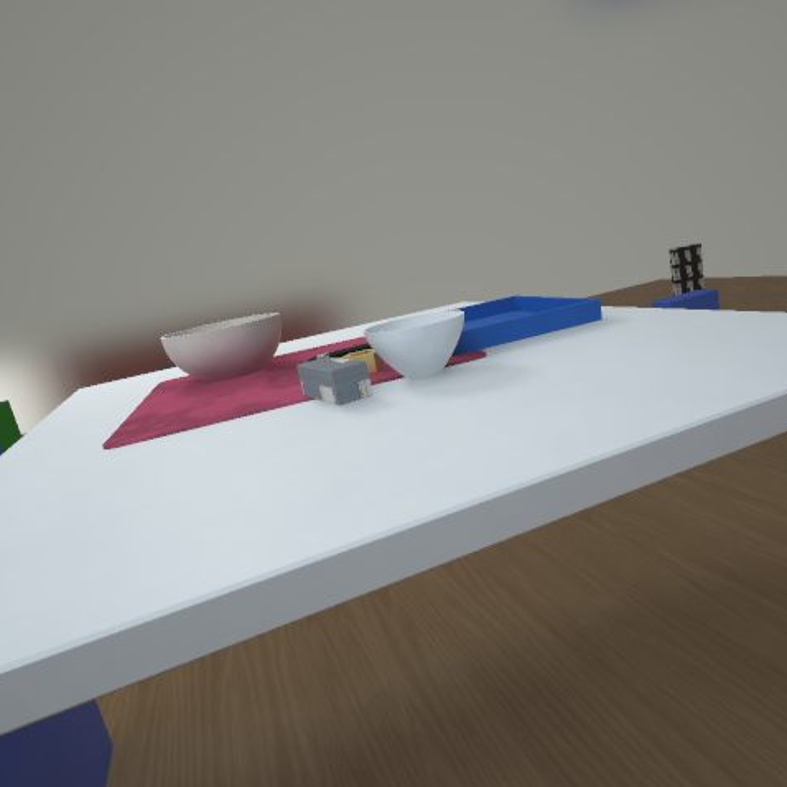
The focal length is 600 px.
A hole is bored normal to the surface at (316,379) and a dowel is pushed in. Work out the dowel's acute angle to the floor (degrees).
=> ~0°
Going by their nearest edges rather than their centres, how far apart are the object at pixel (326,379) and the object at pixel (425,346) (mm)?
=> ~24 mm
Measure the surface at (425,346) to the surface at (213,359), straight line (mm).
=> ~335 mm
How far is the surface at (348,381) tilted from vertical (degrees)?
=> ~0°
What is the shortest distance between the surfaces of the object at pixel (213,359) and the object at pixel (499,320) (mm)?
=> ~157 mm
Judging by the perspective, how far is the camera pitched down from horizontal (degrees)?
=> ~13°
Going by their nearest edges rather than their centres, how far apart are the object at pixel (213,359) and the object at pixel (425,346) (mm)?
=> ~223 mm
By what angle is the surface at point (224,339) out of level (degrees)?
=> ~82°
